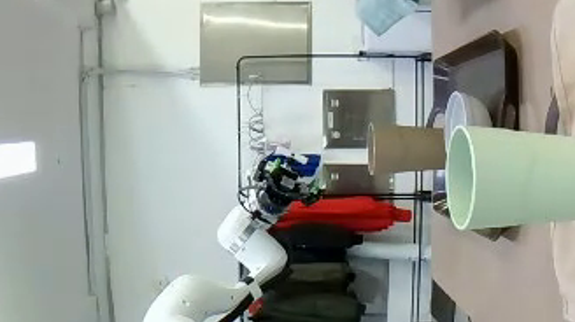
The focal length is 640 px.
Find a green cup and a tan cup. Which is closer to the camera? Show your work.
Green cup: at (512, 177), depth ≈ 46.1 cm
Tan cup: at (398, 149), depth ≈ 98.9 cm
Comparison: 46.1 < 98.9
Closer: green cup
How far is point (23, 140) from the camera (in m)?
3.36
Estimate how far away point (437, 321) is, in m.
4.63
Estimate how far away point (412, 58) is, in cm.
441.7
